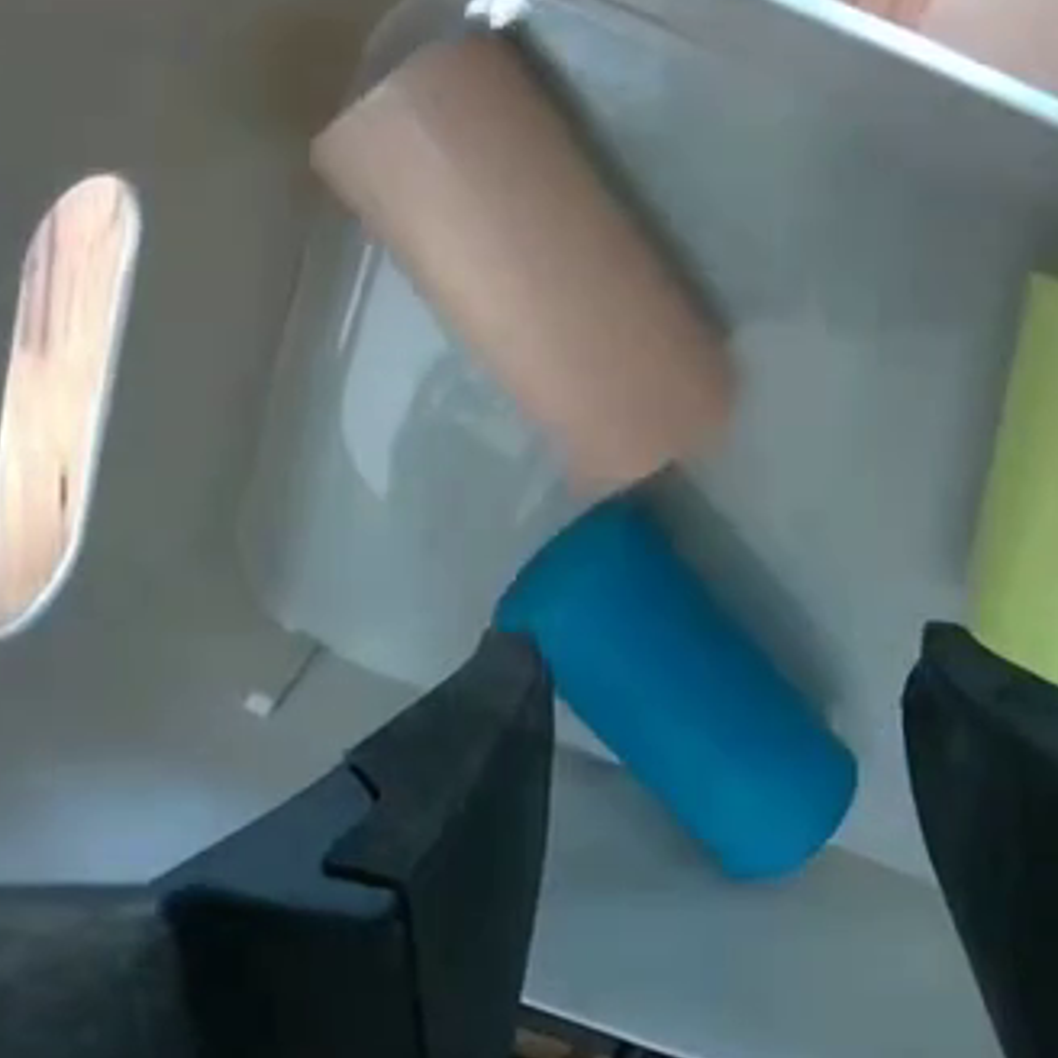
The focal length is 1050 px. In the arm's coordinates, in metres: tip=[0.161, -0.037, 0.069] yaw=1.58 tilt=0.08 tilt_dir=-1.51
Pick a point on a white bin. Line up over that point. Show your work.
White bin: pixel (169, 330)
Going straight down, the gripper lands at: (724, 469)
Error right in the picture ≈ -0.070 m
Error up in the picture ≈ 0.031 m
Picture right, in the arm's axes = (cos(yaw), sin(yaw)) = (cos(1.58), sin(1.58)) = (-0.009, 1.000)
Picture up, in the arm's axes = (-sin(yaw), cos(yaw)) = (-1.000, -0.009)
Move = error right · picture right + error up · picture up = -0.070 · (-0.009, 1.000) + 0.031 · (-1.000, -0.009) = (-0.030, -0.070) m
Target = tip + move = (0.161, -0.037) + (-0.030, -0.070) = (0.131, -0.107) m
Length of the move = √((-0.030)² + (-0.070)²) = 0.076 m
Already lined up (within 0.02 m)? 0.076 ≥ 0.02, so no
